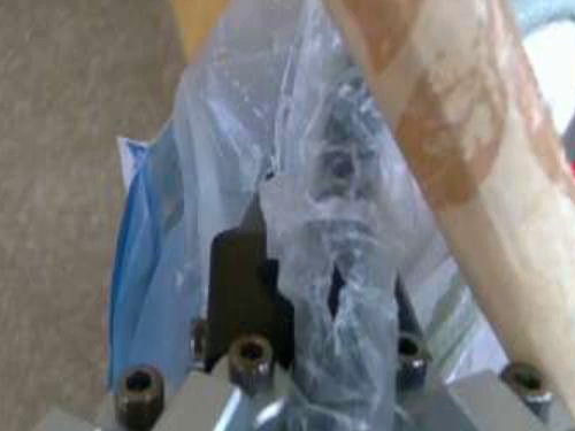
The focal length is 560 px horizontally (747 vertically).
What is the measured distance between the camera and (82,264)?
0.404 metres

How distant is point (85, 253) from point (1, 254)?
5.9 centimetres

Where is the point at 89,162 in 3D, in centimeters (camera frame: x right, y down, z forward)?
(-15.6, -3.1, 42.8)

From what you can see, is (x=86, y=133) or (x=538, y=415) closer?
(x=538, y=415)

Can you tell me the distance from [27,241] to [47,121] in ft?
0.252

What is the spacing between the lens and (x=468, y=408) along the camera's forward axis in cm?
8.7

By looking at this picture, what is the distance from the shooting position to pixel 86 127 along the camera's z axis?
435 mm

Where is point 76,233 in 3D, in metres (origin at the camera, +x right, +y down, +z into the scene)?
(-0.159, 0.010, 0.409)

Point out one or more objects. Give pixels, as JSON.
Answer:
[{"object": "stick", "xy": [434, 84]}]

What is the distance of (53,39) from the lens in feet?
1.462

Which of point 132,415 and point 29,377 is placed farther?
point 29,377

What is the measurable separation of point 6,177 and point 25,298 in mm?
72

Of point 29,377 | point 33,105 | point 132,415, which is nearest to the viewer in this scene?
point 132,415

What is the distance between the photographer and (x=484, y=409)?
8.7cm

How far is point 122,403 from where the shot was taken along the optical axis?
9.1 cm

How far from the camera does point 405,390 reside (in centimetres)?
10.4

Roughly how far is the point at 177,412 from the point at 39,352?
33.6cm

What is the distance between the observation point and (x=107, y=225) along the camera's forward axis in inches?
16.49
